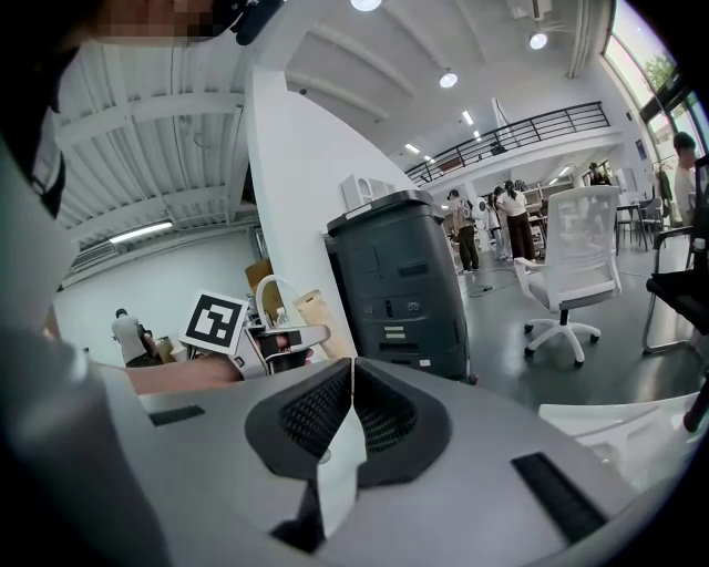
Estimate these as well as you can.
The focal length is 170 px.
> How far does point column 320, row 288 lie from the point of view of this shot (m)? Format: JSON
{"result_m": 0.79}
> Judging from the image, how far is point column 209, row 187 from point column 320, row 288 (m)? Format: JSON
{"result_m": 2.84}
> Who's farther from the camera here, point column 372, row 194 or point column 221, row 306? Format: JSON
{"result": "point column 372, row 194"}
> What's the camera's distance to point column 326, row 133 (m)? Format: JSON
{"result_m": 1.92}
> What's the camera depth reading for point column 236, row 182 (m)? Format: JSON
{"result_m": 1.88}
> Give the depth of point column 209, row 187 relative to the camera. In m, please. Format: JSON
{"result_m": 1.94}
